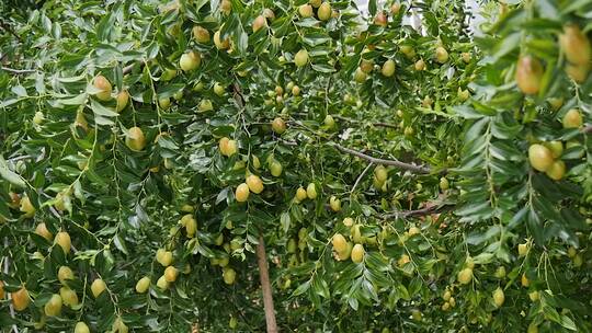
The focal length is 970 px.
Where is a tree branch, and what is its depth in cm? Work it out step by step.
Pixel: (386, 161)
Edge pixels: (332, 145), (445, 172)
Span in the image = sqrt((445 - 332)^2 + (172 - 145)^2) = 116 px
Actual span ≈ 20.5 cm
Distance from the camera = focal length * actual span / span in the image = 970 * 20.5 / 116 = 171.4 cm
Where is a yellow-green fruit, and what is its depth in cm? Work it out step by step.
Pixel: (576, 45)
Edge pixels: (566, 25), (584, 64)
Span in the image = sqrt((584 - 566)^2 + (64 - 25)^2) = 43 px
Actual span ≈ 3.7 cm
Distance from the camera = focal length * actual span / span in the image = 970 * 3.7 / 43 = 83.5 cm
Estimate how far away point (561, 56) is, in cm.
86.0
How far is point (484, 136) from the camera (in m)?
1.163
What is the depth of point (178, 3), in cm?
135.1
